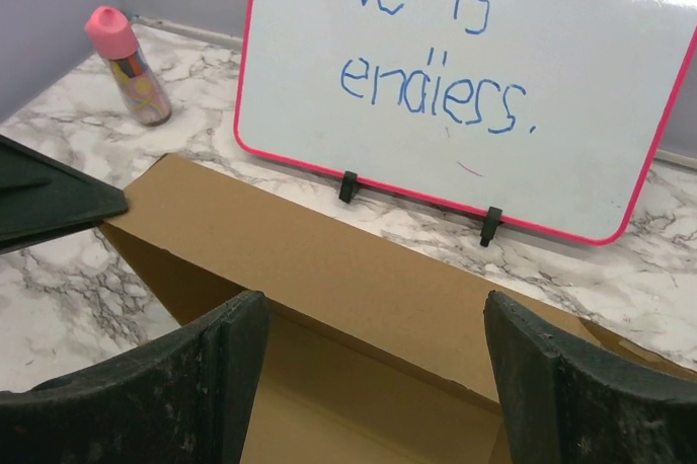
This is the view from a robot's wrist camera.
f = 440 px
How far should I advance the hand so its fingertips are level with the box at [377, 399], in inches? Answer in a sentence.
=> Along where the gripper points, the separation between its tips and the box is 2.2 inches.
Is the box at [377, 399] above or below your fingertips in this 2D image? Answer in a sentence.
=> In the 2D image, the box at [377, 399] is below the fingertips.
